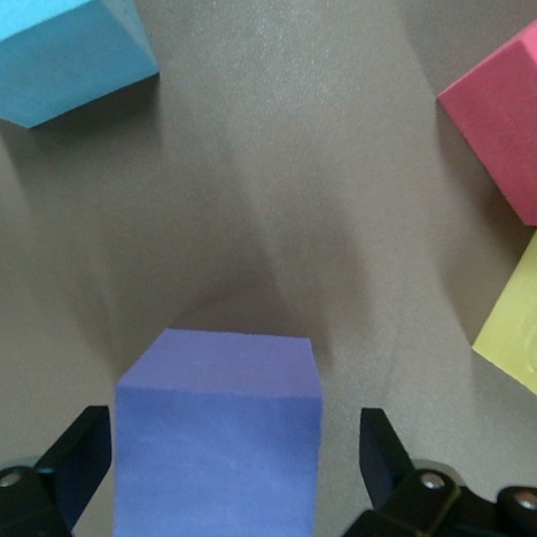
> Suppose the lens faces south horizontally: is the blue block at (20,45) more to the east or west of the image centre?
East.
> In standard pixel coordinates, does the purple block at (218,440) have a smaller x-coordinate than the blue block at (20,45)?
No.
